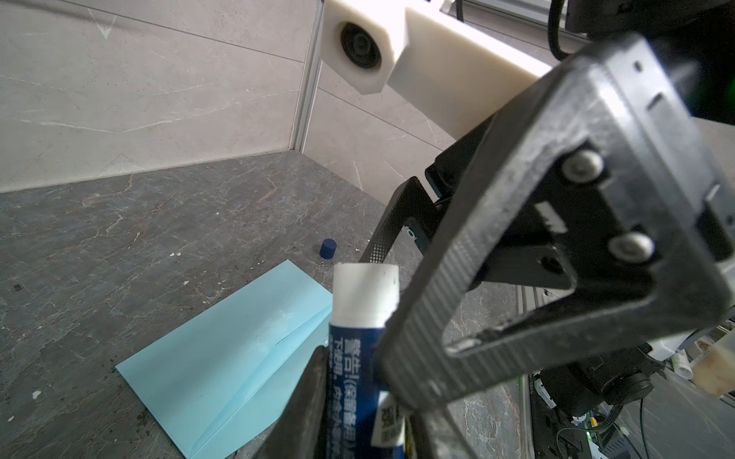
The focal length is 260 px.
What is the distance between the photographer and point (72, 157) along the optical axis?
1.322 feet

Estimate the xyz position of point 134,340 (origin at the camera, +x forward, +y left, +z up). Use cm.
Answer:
(26.0, 23.5, -11.8)

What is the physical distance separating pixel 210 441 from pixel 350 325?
243mm

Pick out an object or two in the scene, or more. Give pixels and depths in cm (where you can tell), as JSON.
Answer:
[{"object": "small dark blue cap", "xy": [328, 249], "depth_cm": 44.9}, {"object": "glue stick", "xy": [364, 297]}]

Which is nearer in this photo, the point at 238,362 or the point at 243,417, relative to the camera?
the point at 243,417

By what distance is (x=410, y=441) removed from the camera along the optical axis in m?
0.061

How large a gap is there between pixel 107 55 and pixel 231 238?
12.30 inches

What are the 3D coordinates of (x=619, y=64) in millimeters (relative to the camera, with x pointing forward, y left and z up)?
(56, -55, 31)

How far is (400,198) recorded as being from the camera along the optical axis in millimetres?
134

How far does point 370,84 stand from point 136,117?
0.537 m

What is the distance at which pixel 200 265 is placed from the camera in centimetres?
35.5

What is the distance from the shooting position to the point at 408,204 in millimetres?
135

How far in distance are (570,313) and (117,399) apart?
33.5cm

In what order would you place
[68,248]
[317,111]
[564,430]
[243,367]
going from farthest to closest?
[317,111] > [564,430] > [68,248] > [243,367]

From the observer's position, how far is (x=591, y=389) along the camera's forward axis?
1.083 feet

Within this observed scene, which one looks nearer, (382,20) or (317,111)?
(382,20)

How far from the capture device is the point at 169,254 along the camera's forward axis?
1.153ft

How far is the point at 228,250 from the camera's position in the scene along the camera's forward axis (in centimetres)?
39.4
